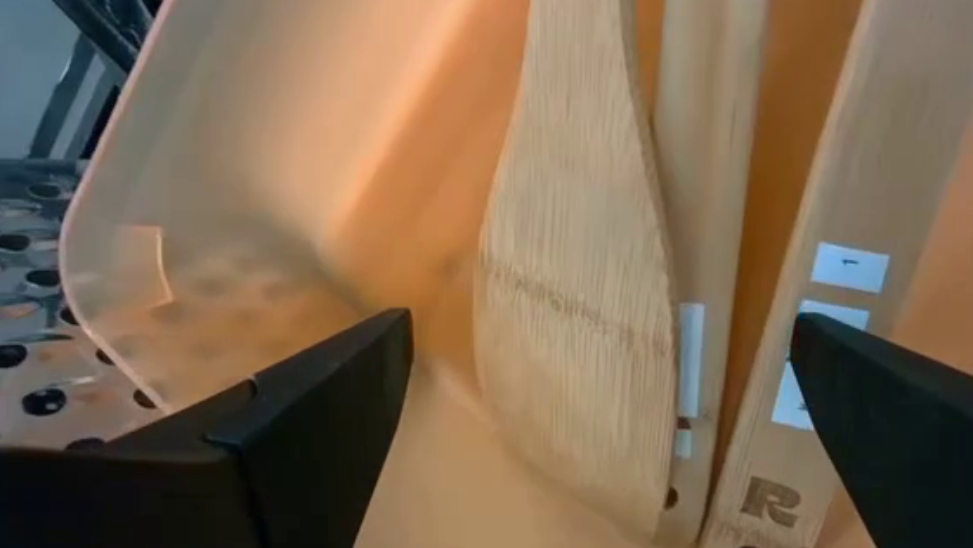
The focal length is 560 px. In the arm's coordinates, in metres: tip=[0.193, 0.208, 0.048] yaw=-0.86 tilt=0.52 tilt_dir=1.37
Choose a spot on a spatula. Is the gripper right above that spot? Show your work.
Spatula: at (576, 262)
Going straight down, the gripper lands at: (625, 339)
Gap right in the picture ≈ -0.011 m
Gap up in the picture ≈ 0.018 m
Picture right, in the arm's axes = (cos(yaw), sin(yaw)) = (cos(-0.86), sin(-0.86)) = (0.652, -0.758)
Picture up, in the arm's axes = (-sin(yaw), cos(yaw)) = (0.758, 0.652)
Move = gap right × picture right + gap up × picture up = -0.011 × (0.652, -0.758) + 0.018 × (0.758, 0.652) = (0.006, 0.020) m
Target = tip + move = (0.193, 0.208) + (0.006, 0.020) = (0.199, 0.228) m
Length of the move = √(0.006² + 0.020²) = 0.021 m
Lined up (within 0.02 m)? 0.021 ≥ 0.02, so no
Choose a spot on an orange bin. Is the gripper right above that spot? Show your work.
Orange bin: at (342, 123)
Going straight down, the gripper lands at: (625, 339)
Gap right in the picture ≈ -0.093 m
Gap up in the picture ≈ 0.063 m
Picture right, in the arm's axes = (cos(yaw), sin(yaw)) = (cos(-0.86), sin(-0.86)) = (0.652, -0.758)
Picture up, in the arm's axes = (-sin(yaw), cos(yaw)) = (0.758, 0.652)
Move = gap right × picture right + gap up × picture up = -0.093 × (0.652, -0.758) + 0.063 × (0.758, 0.652) = (-0.013, 0.112) m
Target = tip + move = (0.193, 0.208) + (-0.013, 0.112) = (0.180, 0.320) m
Length of the move = √((-0.013)² + 0.112²) = 0.113 m
Lined up (within 0.02 m)? 0.113 ≥ 0.02, so no
